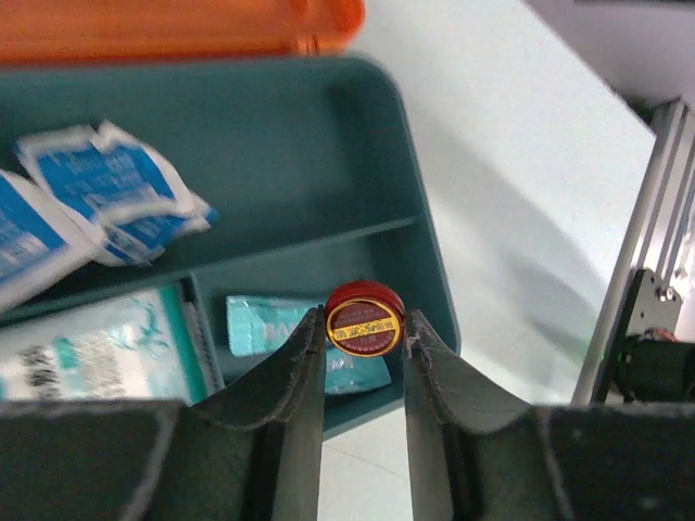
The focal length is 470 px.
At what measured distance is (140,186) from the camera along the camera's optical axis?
17.7 centimetres

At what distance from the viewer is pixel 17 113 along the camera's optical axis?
0.549 ft

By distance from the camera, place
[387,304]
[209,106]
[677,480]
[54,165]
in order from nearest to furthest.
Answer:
[677,480], [387,304], [54,165], [209,106]

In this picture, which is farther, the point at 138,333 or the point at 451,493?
the point at 138,333

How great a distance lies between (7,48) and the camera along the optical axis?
16.0 cm

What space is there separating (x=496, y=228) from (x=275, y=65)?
261 millimetres

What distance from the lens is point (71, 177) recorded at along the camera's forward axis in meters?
0.17

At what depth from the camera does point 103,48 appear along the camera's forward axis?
17.2cm

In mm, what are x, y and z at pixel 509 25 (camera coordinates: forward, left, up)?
(417, -149, 215)

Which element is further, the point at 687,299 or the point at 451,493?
the point at 687,299

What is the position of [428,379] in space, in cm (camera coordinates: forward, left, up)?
(8.9, -1.6, -2.3)

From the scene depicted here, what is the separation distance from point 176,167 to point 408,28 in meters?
0.26

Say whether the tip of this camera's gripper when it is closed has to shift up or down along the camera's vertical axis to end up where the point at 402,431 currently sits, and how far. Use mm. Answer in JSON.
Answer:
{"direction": "down", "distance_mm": 107}

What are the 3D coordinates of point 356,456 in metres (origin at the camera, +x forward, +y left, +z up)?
(0.326, -0.007, -0.137)

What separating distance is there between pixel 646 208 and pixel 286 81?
436 millimetres

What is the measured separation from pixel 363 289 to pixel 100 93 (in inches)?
4.71

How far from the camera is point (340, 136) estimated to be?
8.80 inches

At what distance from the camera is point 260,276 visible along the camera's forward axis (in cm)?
19.9

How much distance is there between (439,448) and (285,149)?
0.558 feet

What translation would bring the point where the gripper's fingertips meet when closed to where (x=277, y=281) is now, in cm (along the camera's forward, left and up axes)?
(5.4, 3.7, 1.0)

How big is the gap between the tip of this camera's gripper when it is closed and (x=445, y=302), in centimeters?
7.6

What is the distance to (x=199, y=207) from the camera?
18.9 centimetres

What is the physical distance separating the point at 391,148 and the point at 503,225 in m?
0.21

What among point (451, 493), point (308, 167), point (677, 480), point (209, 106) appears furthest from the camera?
point (308, 167)

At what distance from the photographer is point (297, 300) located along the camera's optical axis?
0.20 meters

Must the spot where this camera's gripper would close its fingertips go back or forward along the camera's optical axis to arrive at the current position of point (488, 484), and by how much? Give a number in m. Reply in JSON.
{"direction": "back", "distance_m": 0.098}

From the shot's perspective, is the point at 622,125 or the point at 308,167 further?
the point at 622,125
